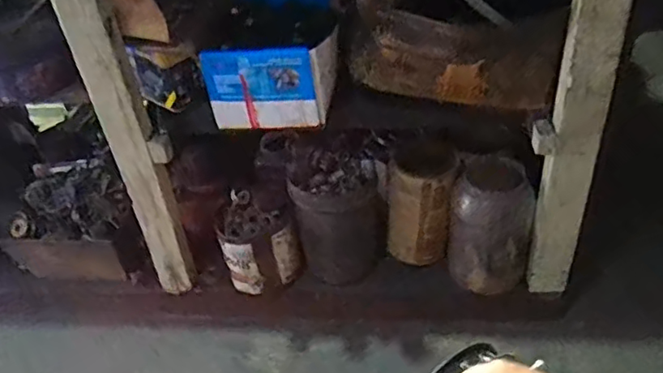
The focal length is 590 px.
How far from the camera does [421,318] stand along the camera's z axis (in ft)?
3.801

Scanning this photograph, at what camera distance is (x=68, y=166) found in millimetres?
1263

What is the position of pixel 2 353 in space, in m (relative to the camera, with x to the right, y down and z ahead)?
(-0.679, 0.345, 1.213)

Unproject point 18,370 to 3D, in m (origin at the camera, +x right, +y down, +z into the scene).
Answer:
(-0.631, 0.371, 1.185)

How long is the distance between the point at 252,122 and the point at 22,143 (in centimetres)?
74.3

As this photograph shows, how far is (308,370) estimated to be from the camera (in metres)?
1.148

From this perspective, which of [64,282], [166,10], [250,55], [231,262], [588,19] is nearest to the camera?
[588,19]

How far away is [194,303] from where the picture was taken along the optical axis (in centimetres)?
121.0

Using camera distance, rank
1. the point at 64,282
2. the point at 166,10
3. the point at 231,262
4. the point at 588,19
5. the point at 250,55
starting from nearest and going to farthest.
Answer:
the point at 588,19 → the point at 250,55 → the point at 166,10 → the point at 231,262 → the point at 64,282

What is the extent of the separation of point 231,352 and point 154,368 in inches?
5.84

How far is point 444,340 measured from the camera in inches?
43.80

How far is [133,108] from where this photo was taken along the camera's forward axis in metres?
0.952

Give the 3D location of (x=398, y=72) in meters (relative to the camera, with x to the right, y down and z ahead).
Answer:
(0.105, -0.179, 0.925)

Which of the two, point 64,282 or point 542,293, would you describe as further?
point 64,282

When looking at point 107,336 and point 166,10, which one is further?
point 107,336

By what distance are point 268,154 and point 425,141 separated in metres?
0.325

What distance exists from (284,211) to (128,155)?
0.309m

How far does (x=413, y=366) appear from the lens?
1100mm

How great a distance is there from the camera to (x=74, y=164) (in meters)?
1.266

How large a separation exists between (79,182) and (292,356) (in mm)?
563

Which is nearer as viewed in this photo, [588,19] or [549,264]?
[588,19]

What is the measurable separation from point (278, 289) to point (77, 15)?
0.620 metres

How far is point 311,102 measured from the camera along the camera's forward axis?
3.098 feet
